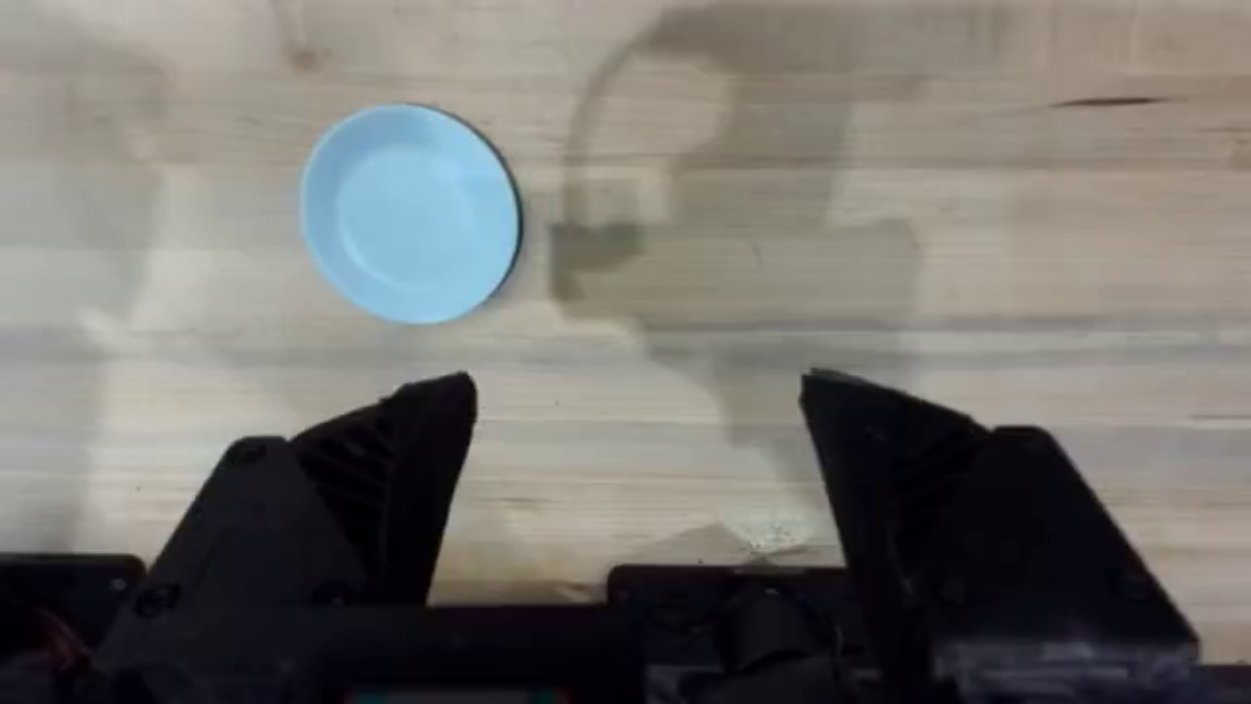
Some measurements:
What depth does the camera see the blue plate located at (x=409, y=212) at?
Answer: 14.9 inches
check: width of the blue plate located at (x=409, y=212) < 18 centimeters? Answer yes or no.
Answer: Yes
